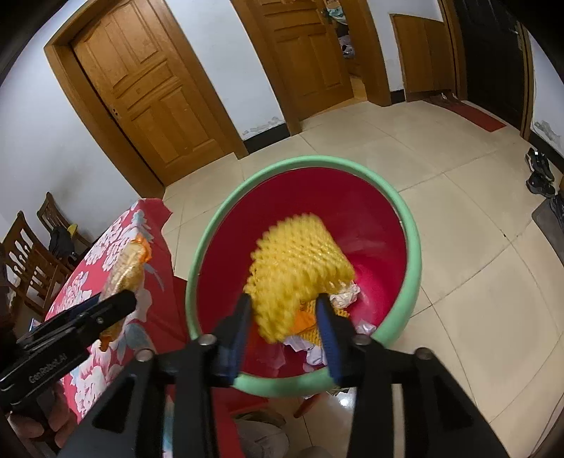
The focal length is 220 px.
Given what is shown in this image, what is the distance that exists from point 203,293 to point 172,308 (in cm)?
7.4

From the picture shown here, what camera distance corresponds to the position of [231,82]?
3.695 feet

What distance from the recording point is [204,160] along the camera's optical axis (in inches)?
68.10

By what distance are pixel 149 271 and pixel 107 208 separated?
192.2cm

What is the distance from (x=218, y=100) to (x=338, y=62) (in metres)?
1.224

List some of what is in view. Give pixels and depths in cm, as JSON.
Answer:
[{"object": "beige tiled floor", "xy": [441, 169], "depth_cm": 86.0}, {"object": "green-rimmed red bin", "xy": [412, 247], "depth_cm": 13.9}]

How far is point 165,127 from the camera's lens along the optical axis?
1.409 meters

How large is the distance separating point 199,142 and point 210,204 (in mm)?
706

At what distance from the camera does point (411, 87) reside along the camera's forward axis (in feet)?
4.261

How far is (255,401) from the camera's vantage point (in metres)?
0.257

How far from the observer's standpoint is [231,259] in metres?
0.299

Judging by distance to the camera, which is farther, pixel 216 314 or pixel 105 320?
pixel 216 314

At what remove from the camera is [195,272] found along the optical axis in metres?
0.242

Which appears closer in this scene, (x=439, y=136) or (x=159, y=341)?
(x=159, y=341)

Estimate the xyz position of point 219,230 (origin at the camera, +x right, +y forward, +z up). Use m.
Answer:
(-0.082, 0.274, 0.018)

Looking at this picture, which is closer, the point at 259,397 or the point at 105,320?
the point at 105,320

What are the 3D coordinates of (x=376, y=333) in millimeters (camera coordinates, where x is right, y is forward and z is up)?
(58, 116, -55)

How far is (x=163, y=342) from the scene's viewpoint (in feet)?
0.637
